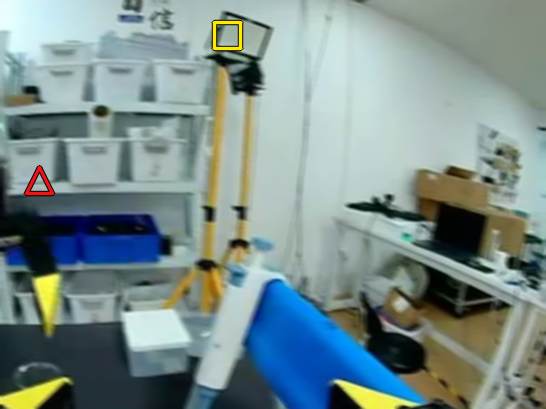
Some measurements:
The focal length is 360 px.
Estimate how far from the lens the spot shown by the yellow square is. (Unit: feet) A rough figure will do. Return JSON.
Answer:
{"estimate_ft": 5}
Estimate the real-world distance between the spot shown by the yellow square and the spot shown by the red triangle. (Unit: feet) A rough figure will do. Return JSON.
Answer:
{"estimate_ft": 4}
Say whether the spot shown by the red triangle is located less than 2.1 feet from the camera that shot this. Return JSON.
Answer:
{"estimate": false}
